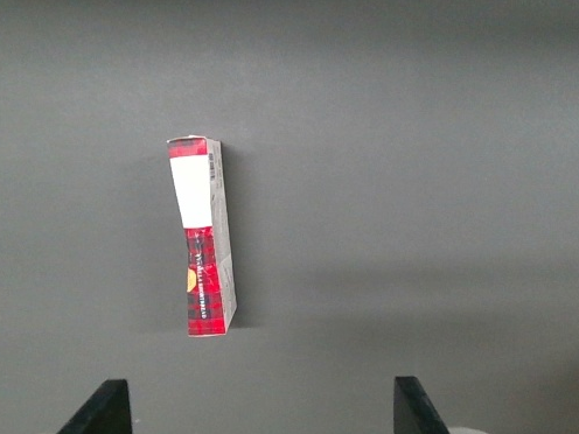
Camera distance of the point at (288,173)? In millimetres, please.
526
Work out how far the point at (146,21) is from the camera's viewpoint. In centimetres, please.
50.3
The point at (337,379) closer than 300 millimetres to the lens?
no
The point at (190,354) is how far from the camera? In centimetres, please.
55.9
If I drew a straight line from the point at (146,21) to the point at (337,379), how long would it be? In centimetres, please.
47.8
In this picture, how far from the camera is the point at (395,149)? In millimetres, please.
522
